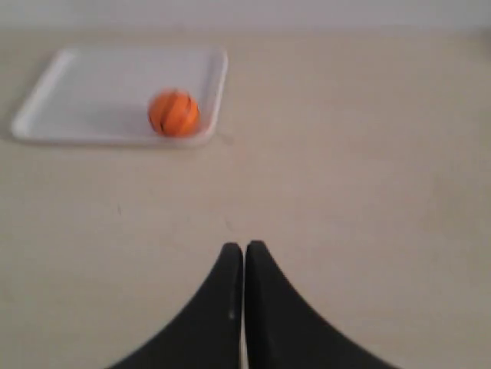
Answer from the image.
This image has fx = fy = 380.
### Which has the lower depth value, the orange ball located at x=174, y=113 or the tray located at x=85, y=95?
the orange ball

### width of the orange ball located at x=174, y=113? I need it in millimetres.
61 millimeters

